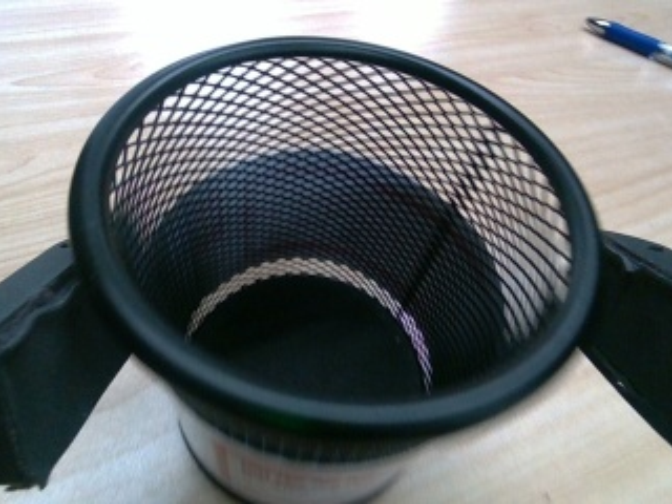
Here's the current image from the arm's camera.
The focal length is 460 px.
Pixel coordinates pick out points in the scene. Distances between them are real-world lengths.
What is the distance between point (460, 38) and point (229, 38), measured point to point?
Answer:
Roughly 160mm.
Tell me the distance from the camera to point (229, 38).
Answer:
The camera is 285mm from point (229, 38).
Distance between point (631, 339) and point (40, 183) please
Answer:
Roughly 219mm.
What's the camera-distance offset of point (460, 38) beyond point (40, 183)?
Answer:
By about 127mm.
